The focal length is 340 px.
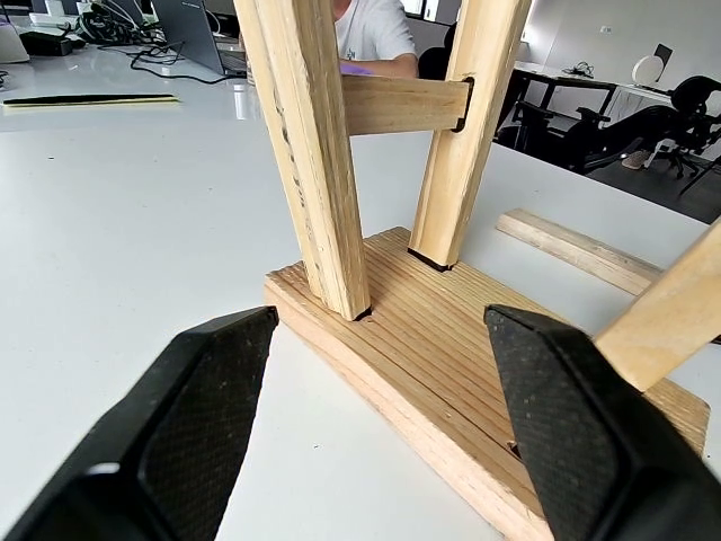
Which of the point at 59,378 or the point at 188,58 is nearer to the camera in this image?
the point at 59,378

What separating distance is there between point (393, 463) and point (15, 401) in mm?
187

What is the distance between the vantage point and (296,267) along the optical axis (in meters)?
0.232

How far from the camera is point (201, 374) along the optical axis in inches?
2.48

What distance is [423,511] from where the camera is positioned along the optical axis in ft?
0.497

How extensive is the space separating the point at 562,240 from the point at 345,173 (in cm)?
28.8

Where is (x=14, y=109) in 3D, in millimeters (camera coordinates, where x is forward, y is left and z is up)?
(473, 507, 259)

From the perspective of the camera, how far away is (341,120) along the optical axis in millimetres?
138

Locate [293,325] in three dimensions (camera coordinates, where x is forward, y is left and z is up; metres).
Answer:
(0.220, 0.049, -0.022)

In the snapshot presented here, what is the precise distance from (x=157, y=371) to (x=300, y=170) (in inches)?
4.29

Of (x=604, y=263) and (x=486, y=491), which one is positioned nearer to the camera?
(x=486, y=491)

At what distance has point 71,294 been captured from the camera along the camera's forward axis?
22.4cm

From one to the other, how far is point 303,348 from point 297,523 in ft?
0.323

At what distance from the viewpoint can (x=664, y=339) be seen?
163 mm

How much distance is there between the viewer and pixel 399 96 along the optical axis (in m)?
0.168

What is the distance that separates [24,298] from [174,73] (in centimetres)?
78.4

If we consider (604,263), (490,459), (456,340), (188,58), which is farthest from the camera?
(188,58)

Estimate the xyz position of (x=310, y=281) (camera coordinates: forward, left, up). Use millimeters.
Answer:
(196, 34, 6)

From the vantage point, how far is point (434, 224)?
0.250m

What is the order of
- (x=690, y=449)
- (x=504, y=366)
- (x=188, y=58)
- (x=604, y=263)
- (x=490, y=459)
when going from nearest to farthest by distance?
(x=690, y=449) → (x=504, y=366) → (x=490, y=459) → (x=604, y=263) → (x=188, y=58)

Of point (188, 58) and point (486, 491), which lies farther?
point (188, 58)

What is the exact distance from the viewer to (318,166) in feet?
0.461

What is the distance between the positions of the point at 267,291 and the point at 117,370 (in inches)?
3.55
